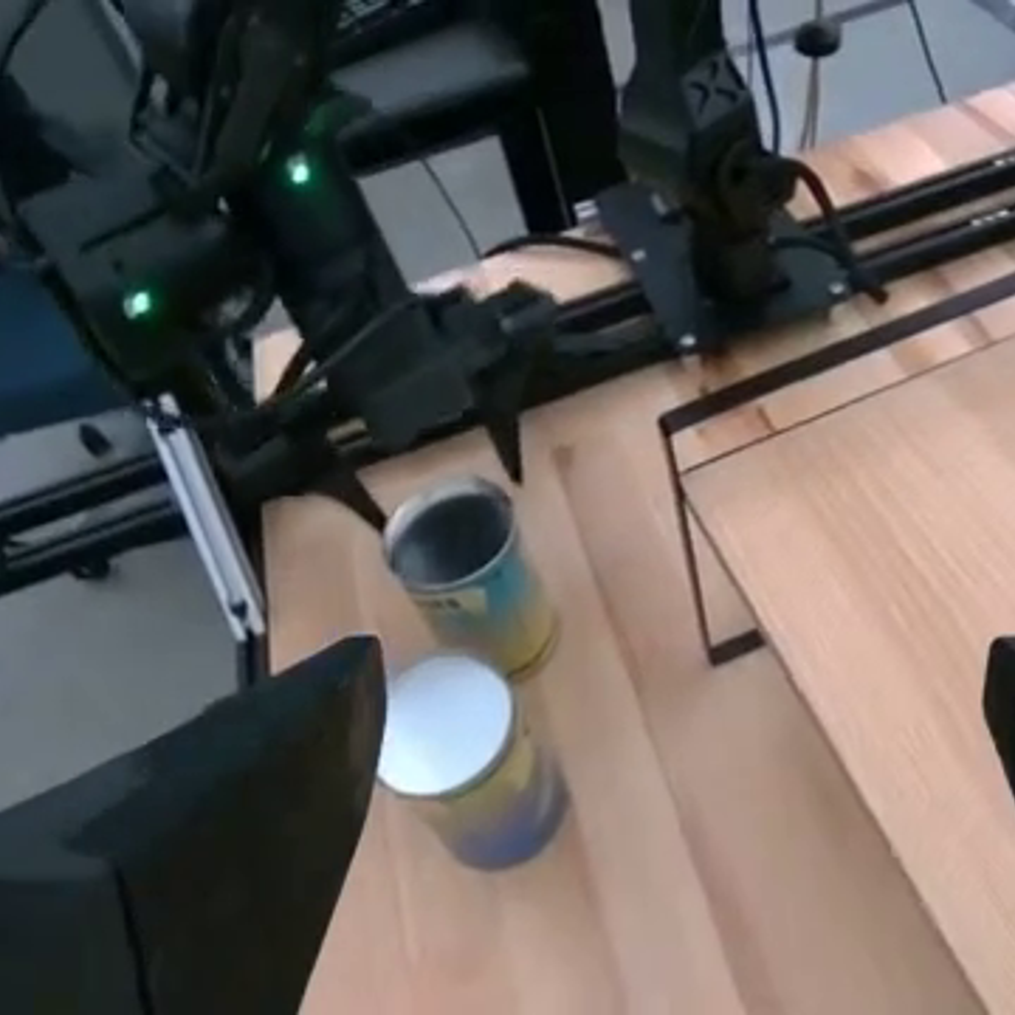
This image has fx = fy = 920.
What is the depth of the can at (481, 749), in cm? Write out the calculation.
Real size ≈ 5.6 cm
Opposite edges: (421, 810), (521, 710)
Apparent size = √((521 - 421)² + (810 - 710)²) = 141 px
Depth = focal length · real size / apparent size = 920 · 5.6 / 141 = 36.5 cm
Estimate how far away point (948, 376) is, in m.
0.377
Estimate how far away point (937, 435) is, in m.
0.359
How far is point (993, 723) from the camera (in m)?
0.107
